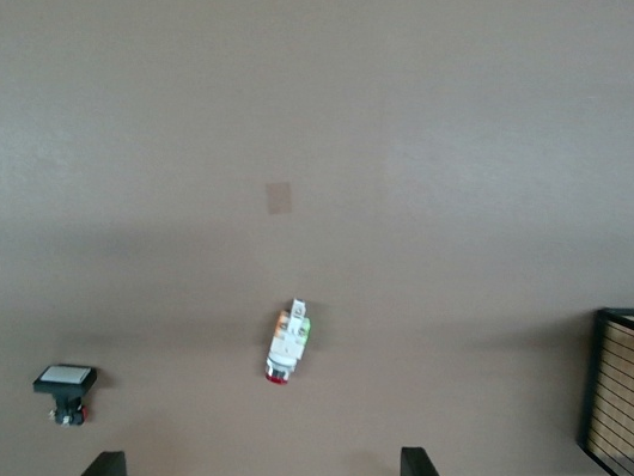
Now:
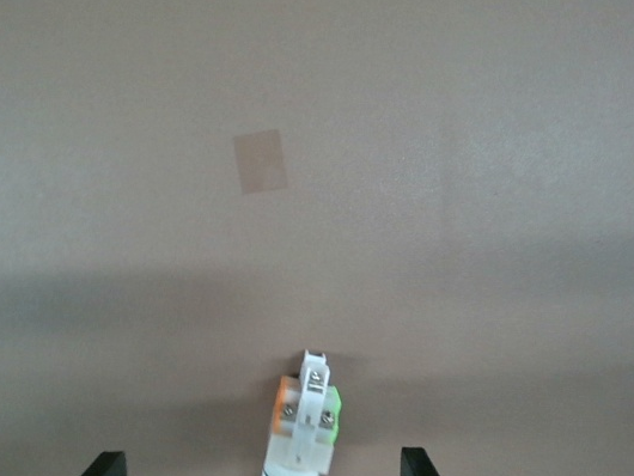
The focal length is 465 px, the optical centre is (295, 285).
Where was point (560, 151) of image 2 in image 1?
[438, 204]
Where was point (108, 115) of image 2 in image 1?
[202, 168]
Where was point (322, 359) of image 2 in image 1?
[302, 303]
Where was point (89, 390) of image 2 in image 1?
[180, 309]
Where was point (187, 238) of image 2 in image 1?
[237, 234]
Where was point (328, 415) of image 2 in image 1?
[302, 330]
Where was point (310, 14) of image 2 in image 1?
[311, 124]
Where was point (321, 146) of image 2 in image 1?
[311, 192]
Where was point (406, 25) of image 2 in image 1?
[361, 133]
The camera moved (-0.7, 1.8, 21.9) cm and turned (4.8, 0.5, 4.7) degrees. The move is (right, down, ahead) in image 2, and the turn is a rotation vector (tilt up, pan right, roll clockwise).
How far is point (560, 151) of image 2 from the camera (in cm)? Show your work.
Same point in image 1: (438, 204)
Lens distortion: small
With the camera's turn undone = (438, 204) rotated by (-4.8, -0.5, -4.7) degrees = (426, 233)
Parallax in x = 426 - 560 = -134 px
Pixels from centre = 426 - 295 = 131 px
Depth = (focal length * move right - pixels from centre * move ahead) / parallax = (465 * (-0.7) - 131 * 21.9) / (-134) = (-325.5 - 2868.9) / (-134) = -3194.4 / (-134) = 23.8 cm
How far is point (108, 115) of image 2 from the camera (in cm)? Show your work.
Same point in image 1: (202, 168)
Lens distortion: small
With the camera's turn undone = (202, 168) rotated by (-4.8, -0.5, -4.7) degrees = (192, 216)
Parallax in y = 216 - 115 = 101 px
Pixels from centre = 216 - 285 = -69 px
Depth = (focal length * move down - pixels from centre * move ahead) / parallax = (465 * 1.8 - (-69) * 21.9) / 101 = (837 - (-1511.1)) / 101 = 2348.1 / 101 = 23.2 cm
